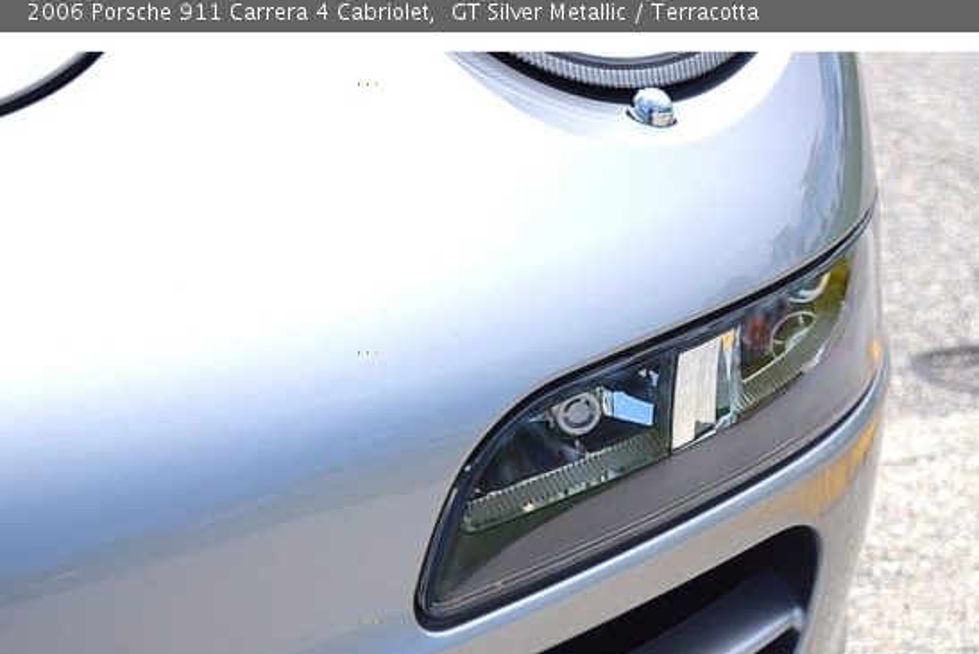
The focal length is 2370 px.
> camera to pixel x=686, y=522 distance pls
158.0 cm
